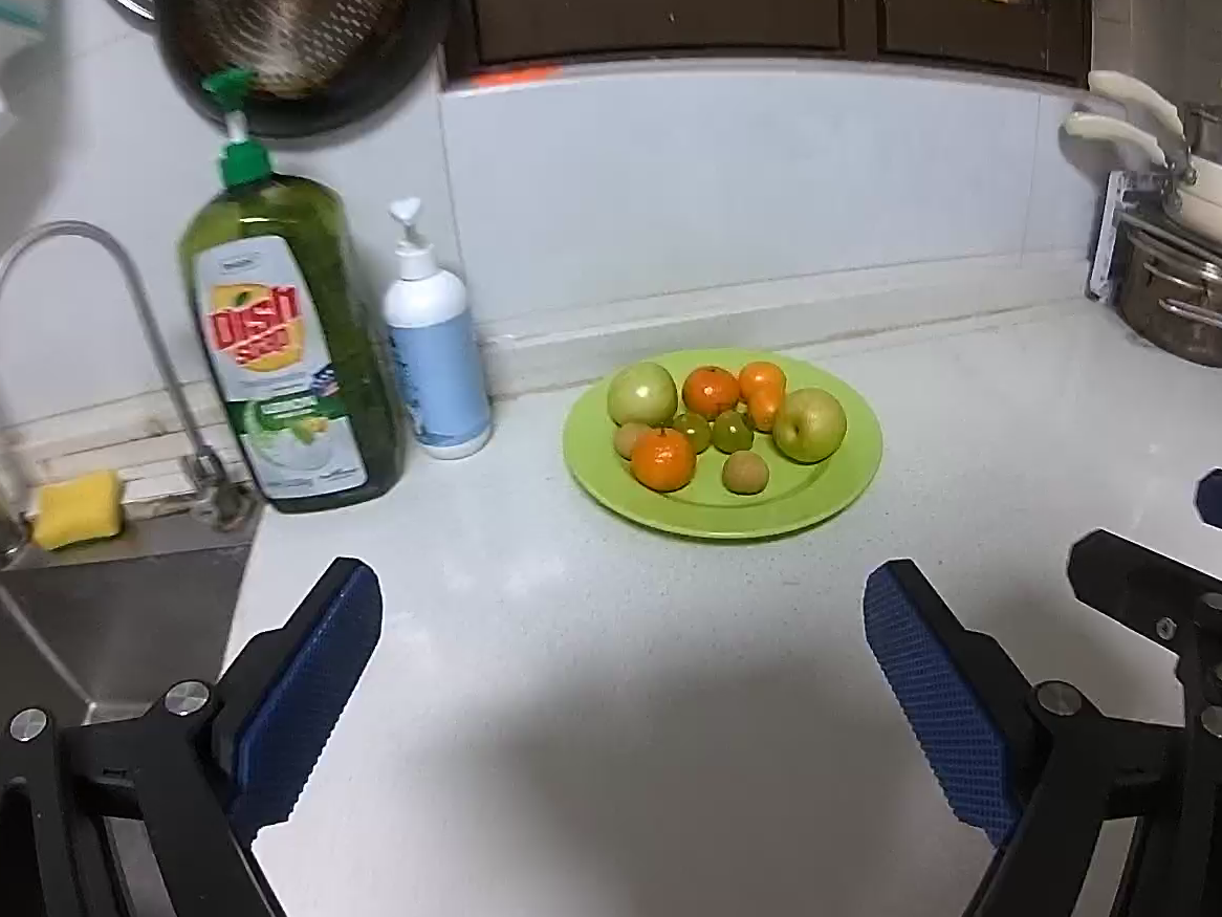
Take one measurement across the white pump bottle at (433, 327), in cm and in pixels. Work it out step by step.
True size ≈ 5.7 cm
Endpoints: (390, 338), (472, 318)
Size in the image = √((472 - 390)² + (338 - 318)²) = 84 px
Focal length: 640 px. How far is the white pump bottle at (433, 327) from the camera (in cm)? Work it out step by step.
Distance from the camera = focal length · true size / size in the image = 640 · 5.7 / 84 = 43.4 cm
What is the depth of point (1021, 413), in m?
0.461
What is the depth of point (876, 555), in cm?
35.0
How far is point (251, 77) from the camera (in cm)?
30.5
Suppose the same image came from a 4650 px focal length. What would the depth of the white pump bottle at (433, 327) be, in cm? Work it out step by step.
Distance from the camera = focal length · true size / size in the image = 4650 · 5.7 / 84 = 315.5 cm
